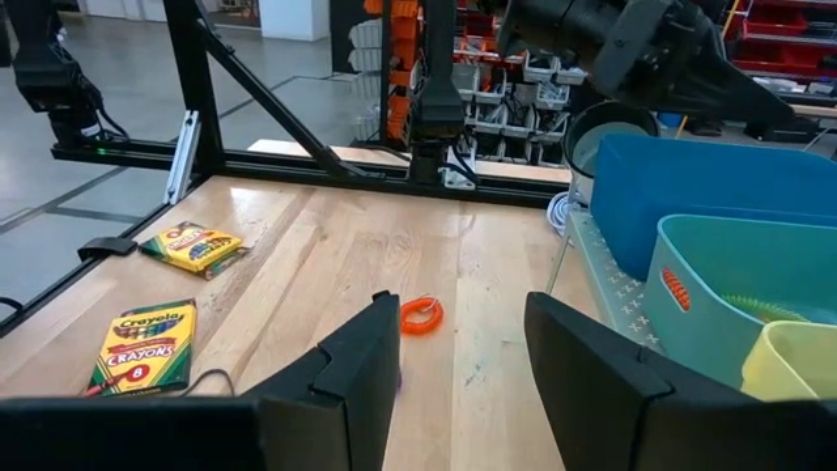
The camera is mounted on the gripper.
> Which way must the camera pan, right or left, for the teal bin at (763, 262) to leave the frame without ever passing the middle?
left
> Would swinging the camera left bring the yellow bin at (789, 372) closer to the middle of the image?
no
